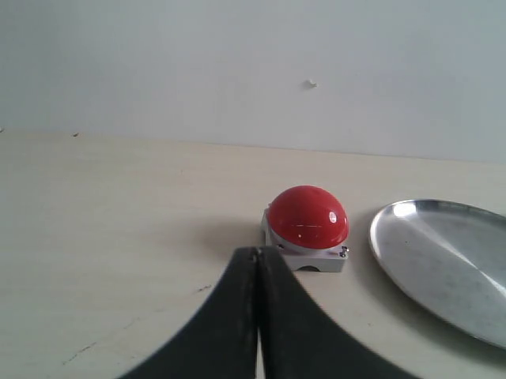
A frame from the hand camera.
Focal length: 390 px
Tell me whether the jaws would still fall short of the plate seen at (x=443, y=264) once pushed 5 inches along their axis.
yes
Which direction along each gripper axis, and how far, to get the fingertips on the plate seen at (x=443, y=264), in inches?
right 8.4 inches, then down 7.1 inches, then forward 10.9 inches
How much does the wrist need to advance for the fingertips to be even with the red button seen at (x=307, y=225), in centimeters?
~24.5 centimeters
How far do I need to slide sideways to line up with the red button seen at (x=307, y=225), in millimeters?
right 55 millimeters
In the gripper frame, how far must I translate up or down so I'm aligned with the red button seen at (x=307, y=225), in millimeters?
down 115 millimeters
